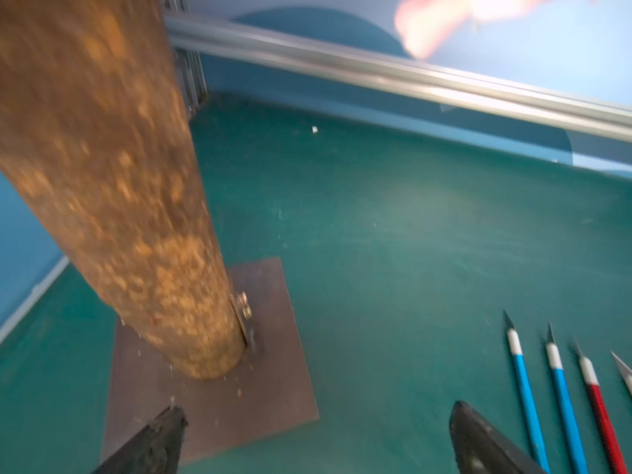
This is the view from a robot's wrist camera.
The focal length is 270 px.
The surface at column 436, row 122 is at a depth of 16.6 in.
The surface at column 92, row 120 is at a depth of 2.5 in.
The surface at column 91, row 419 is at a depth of 6.7 in.
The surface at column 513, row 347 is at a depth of 8.8 in.
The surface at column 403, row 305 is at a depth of 9.5 in.
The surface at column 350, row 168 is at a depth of 13.6 in.
